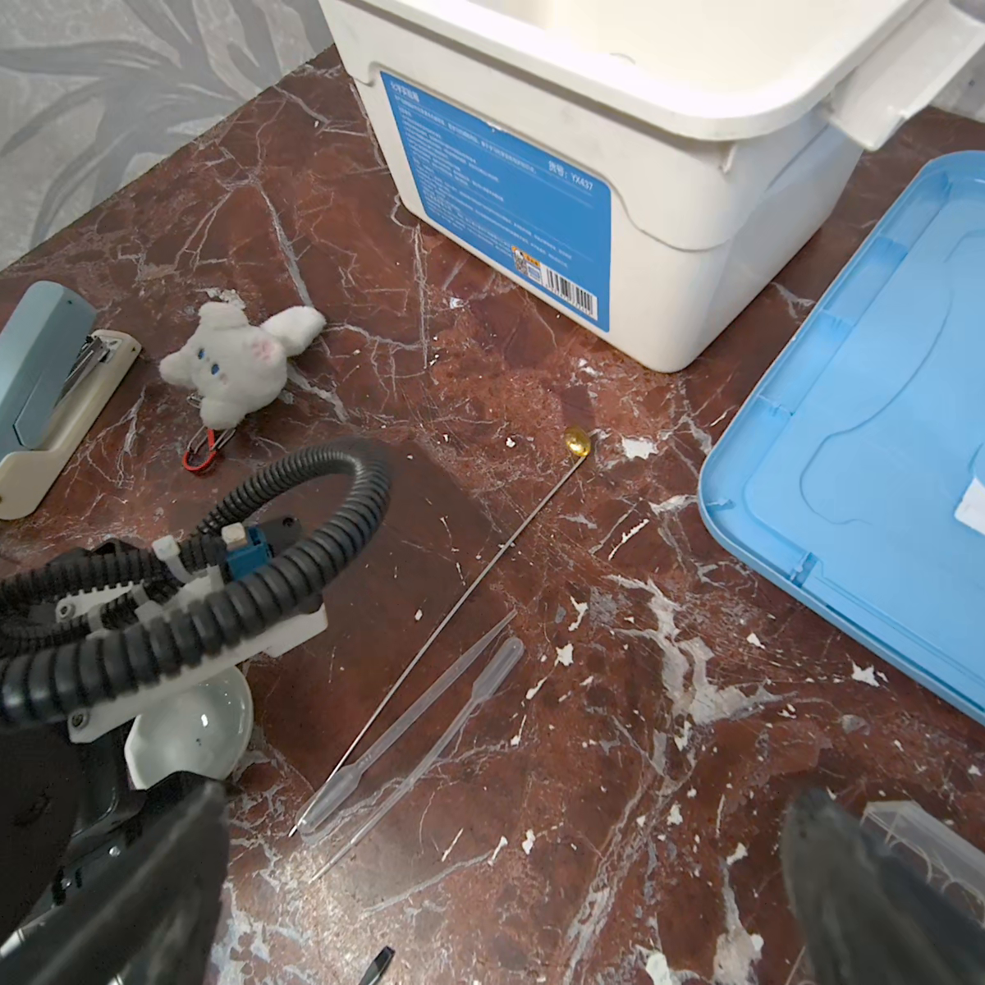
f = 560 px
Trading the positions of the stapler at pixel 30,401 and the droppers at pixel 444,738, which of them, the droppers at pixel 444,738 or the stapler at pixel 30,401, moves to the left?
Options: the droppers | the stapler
the droppers
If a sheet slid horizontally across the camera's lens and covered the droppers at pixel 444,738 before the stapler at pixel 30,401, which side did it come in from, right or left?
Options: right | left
right
